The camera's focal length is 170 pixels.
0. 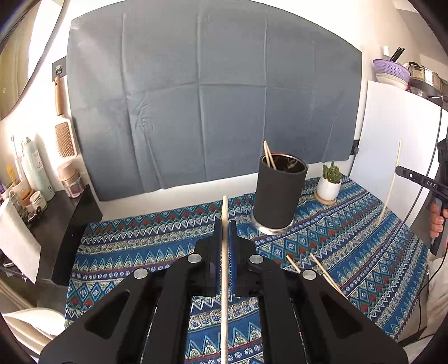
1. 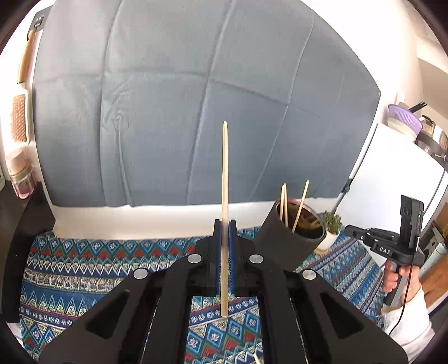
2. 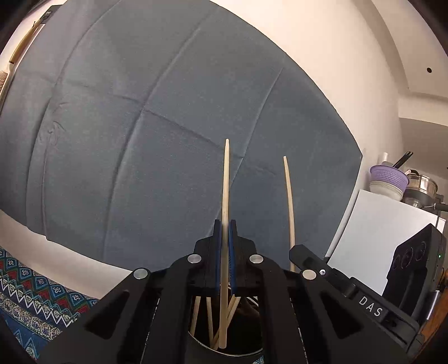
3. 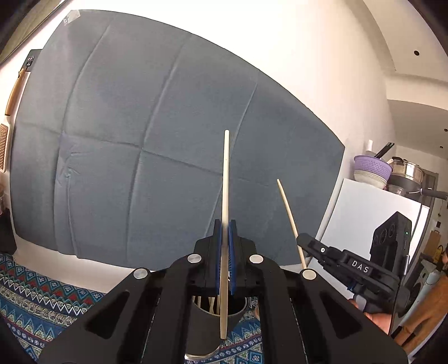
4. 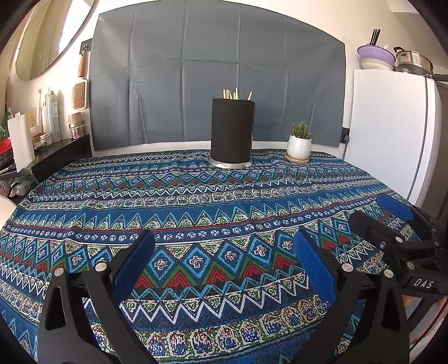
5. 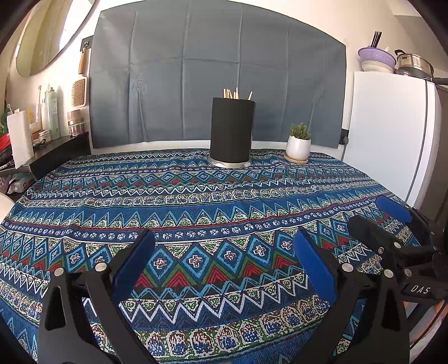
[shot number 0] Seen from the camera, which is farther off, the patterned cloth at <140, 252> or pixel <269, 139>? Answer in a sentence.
Looking at the patterned cloth at <140, 252> and pixel <269, 139>, the one further back is pixel <269, 139>.
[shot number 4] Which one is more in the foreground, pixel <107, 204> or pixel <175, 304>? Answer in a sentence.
Of pixel <107, 204> and pixel <175, 304>, the one in front from the camera's view is pixel <175, 304>.
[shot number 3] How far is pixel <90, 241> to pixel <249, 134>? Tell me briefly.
Straight-line distance, pixel <90, 241> to pixel <249, 134>: 48.4 cm.
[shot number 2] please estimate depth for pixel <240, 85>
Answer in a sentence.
Relative to the camera, pixel <240, 85> sits at a depth of 30.2 cm.
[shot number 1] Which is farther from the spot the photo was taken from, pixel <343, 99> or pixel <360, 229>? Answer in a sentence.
Of pixel <343, 99> and pixel <360, 229>, the camera is farther from pixel <343, 99>.
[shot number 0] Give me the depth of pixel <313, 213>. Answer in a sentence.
By my estimate, pixel <313, 213> is 44.4 cm from the camera.
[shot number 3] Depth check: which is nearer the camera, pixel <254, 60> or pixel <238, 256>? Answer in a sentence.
Comparing pixel <254, 60> with pixel <238, 256>, the nearer to the camera is pixel <238, 256>.
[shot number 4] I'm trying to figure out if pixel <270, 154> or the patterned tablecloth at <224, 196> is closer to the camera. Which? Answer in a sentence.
When pixel <270, 154> and the patterned tablecloth at <224, 196> are compared by distance to the camera, the closer is the patterned tablecloth at <224, 196>.
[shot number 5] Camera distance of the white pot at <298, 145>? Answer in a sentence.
Along the camera's viewing axis, the white pot at <298, 145> is 47.4 cm out.
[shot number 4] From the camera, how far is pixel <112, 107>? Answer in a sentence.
Pixel <112, 107> sits 50.5 cm from the camera.
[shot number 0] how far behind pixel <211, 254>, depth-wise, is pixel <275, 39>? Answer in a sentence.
Taking pixel <211, 254> as the reference, pixel <275, 39> is farther away by 29.8 cm.
